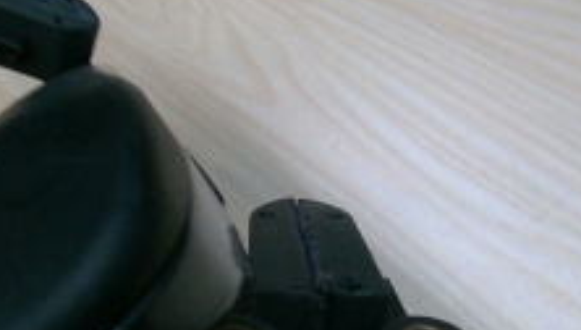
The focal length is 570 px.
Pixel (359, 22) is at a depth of 30.3 cm.
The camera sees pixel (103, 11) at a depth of 35.3 cm.
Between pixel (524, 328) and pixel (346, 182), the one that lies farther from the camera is pixel (346, 182).
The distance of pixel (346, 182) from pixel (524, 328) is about 9.1 cm.
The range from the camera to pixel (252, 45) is 31.0 cm.
